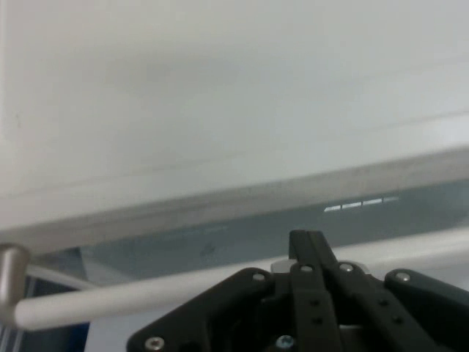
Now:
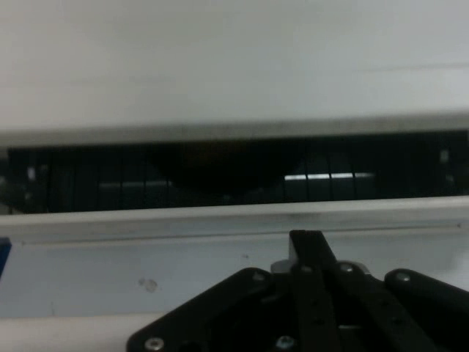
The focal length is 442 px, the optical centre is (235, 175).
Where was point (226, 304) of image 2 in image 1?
on the gripper
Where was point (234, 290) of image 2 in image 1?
on the gripper
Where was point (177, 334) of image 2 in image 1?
on the gripper
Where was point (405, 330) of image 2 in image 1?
on the gripper
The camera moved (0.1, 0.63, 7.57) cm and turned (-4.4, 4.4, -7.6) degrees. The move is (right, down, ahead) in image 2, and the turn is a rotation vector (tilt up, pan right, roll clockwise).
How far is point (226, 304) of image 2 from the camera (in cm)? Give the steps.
In image 1: it moves with the camera, so can't triangulate
Depth by eye ≈ 11.8 cm
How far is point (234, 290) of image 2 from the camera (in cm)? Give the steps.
In image 1: it moves with the camera, so can't triangulate
Depth by eye ≈ 12.4 cm
